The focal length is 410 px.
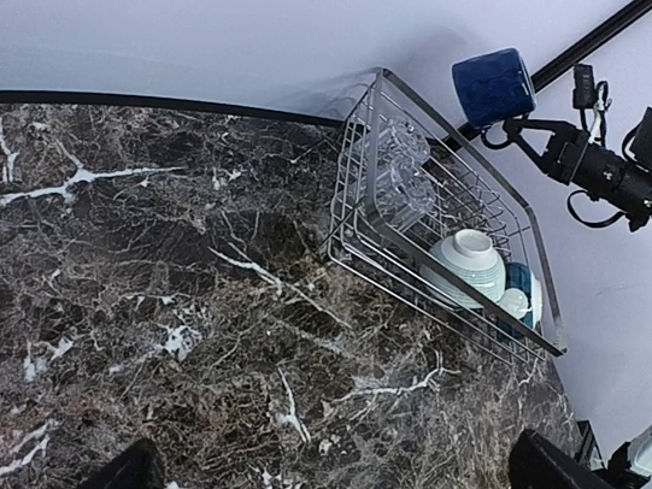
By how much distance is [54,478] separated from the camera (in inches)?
7.74

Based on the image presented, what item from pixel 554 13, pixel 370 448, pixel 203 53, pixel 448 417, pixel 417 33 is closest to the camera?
pixel 370 448

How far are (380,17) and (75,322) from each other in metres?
0.462

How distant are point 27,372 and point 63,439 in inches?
1.97

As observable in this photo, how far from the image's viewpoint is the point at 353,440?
0.363 m

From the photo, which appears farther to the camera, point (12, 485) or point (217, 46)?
point (217, 46)

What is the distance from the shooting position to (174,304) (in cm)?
31.6

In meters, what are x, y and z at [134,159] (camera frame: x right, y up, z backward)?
(-0.178, 0.079, -0.352)

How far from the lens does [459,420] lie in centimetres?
47.2

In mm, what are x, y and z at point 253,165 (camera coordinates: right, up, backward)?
(-80, 88, -451)

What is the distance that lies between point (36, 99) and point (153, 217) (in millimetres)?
167

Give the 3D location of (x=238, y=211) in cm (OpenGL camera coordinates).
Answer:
(-8.8, 3.3, -40.5)

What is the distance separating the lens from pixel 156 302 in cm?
30.6

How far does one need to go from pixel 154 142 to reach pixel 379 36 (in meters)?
0.314

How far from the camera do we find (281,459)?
0.308m

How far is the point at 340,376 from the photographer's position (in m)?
0.391

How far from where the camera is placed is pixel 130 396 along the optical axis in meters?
0.259

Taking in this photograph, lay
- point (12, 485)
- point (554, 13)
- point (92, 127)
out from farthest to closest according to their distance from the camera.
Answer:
point (554, 13), point (92, 127), point (12, 485)

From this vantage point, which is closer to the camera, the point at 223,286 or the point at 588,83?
the point at 223,286

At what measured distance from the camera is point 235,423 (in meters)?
0.301

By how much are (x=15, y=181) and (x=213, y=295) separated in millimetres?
197

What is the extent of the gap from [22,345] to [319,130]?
1.512 feet

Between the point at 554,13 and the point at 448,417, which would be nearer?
the point at 448,417
